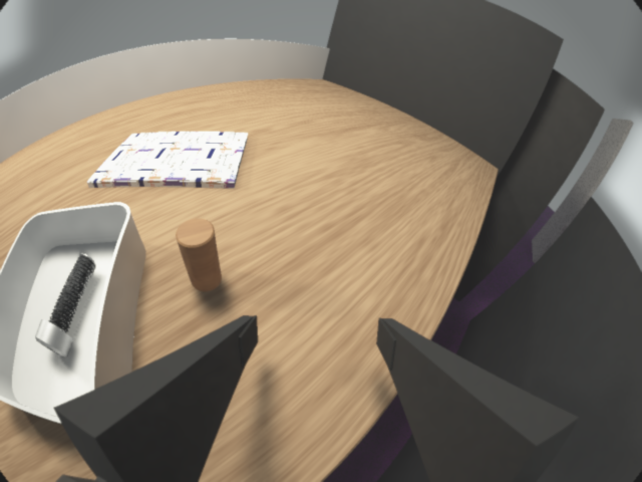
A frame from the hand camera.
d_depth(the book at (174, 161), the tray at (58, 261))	131 mm
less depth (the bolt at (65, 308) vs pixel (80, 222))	The bolt at (65, 308)
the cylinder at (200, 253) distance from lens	146 mm
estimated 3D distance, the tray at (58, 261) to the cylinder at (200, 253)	184 mm
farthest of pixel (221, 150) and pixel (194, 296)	Pixel (221, 150)
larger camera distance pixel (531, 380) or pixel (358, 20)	Pixel (358, 20)
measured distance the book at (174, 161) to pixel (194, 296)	204 mm
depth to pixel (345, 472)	501 mm
